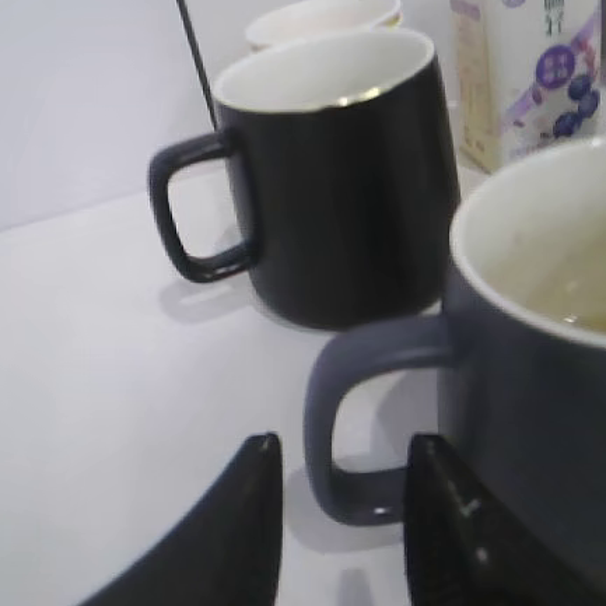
How far off is the cup located at (332, 137) from whoever took this picture?
[A] 0.14 m
[B] 0.22 m
[B] 0.22 m
How far apart, point to point, are the small white milk carton located at (528, 42) and the handle located at (357, 498)?
[A] 0.13 m
[B] 0.60 m
[C] 0.22 m
[D] 0.36 m
[C] 0.22 m
Need depth of the small white milk carton from the camera.
[A] 0.30 m
[B] 0.20 m
[C] 0.14 m
[A] 0.30 m
